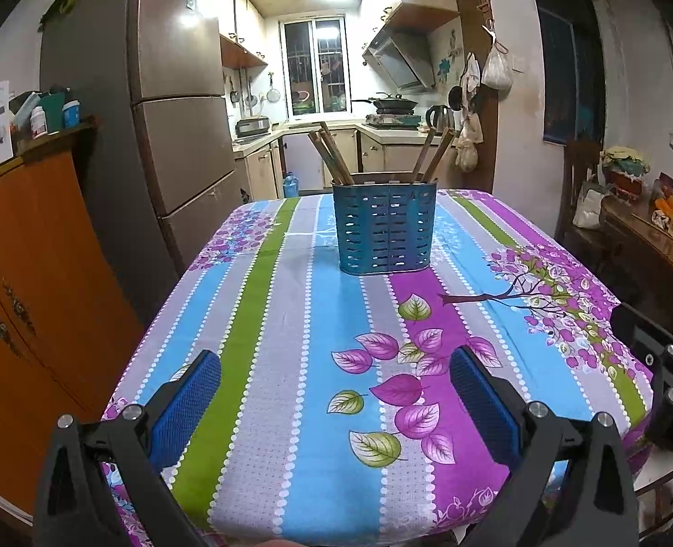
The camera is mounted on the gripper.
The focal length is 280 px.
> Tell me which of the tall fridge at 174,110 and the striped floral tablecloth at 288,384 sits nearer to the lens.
The striped floral tablecloth is closer to the camera.
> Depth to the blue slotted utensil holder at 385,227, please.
It's about 39.1 centimeters away.
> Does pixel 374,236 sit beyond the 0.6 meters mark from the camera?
No.
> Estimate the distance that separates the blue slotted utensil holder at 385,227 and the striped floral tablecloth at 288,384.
~24.7 centimeters
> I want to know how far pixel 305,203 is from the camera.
About 75.3 centimeters from the camera.
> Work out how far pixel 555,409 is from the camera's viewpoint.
Its depth is about 19.7 centimeters.
